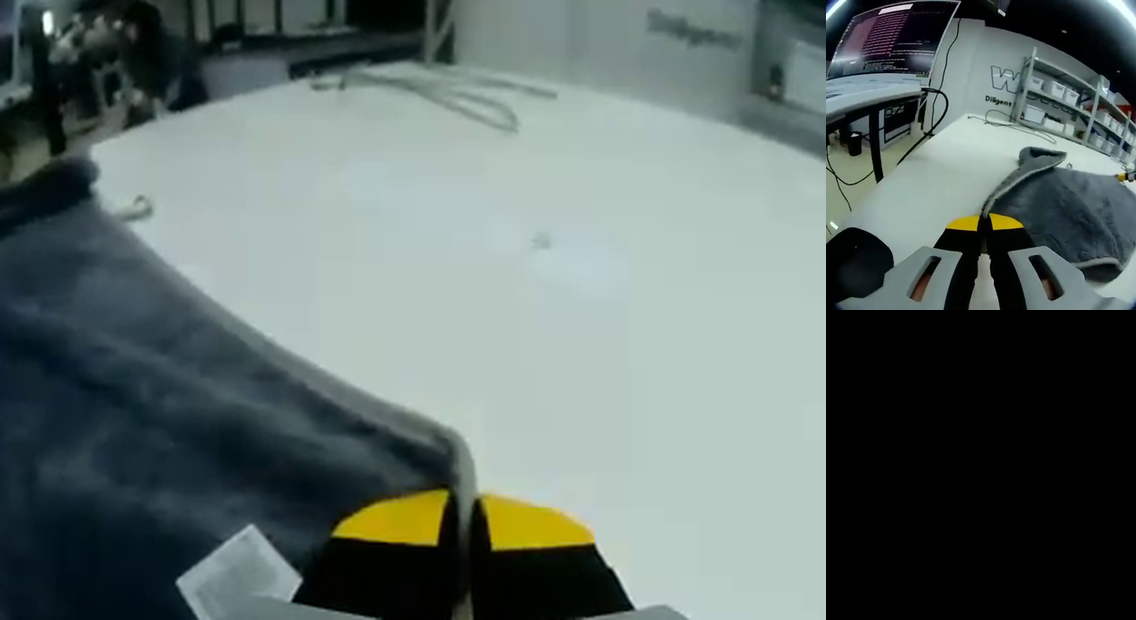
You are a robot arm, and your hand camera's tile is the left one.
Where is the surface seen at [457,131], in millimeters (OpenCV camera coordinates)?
(45, -189, 455)

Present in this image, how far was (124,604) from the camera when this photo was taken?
0.290ft

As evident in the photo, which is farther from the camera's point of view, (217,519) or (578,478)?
(578,478)

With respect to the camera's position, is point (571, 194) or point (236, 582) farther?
point (571, 194)

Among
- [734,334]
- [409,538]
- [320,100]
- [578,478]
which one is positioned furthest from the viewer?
[320,100]

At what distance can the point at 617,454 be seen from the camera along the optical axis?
5.63 inches

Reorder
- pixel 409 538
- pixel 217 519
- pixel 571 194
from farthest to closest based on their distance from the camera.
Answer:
pixel 571 194 → pixel 217 519 → pixel 409 538

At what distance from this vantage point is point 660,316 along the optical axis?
202mm

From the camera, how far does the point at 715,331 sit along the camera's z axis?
189 mm

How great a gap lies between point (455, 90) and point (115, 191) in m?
0.510

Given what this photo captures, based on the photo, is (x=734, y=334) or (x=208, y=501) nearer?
(x=208, y=501)

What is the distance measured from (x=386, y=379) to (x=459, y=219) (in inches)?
5.65

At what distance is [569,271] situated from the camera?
236 millimetres

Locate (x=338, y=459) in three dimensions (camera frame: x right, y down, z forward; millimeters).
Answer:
(-23, 45, 133)

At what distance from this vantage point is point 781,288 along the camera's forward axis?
21.4 cm

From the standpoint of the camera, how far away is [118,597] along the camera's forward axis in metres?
0.090

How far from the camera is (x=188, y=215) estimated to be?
1.036 ft

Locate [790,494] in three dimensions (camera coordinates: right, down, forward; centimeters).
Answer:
(13.4, 7.0, 11.4)

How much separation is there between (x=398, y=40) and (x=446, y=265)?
2.570 m

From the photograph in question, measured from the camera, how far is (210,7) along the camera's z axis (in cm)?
487.7

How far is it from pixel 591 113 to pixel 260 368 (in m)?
0.556

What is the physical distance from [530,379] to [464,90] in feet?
1.989

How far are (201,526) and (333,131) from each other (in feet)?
1.457
